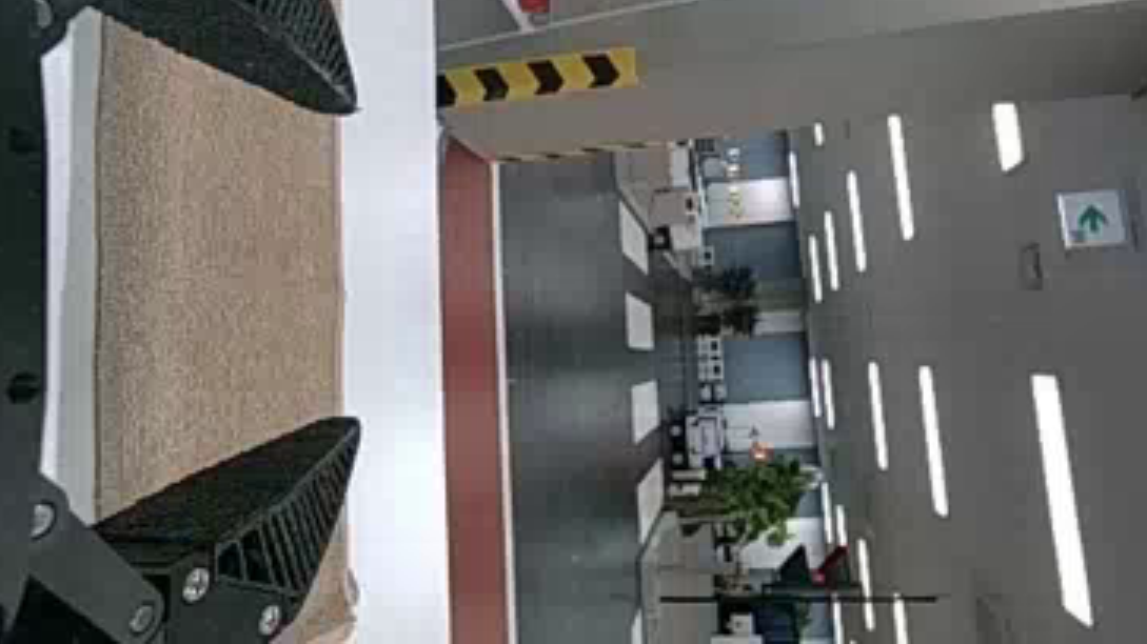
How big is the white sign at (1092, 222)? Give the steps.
Physical size ≈ 22.1 cm
Opposite edges: (1090, 194), (1095, 247)
Size in pixels = √((1095 - 1090)² + (247 - 194)²) = 53 px
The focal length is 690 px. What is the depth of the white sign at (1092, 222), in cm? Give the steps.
Distance = focal length · physical size / size in pixels = 690 · 22.1 / 53 = 287.7 cm
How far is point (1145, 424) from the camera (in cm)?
284.9
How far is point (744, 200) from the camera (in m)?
10.596
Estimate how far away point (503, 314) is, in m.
3.285
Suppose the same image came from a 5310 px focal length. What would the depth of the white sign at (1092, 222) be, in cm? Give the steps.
Distance = focal length · physical size / size in pixels = 5310 · 22.1 / 53 = 2214.2 cm
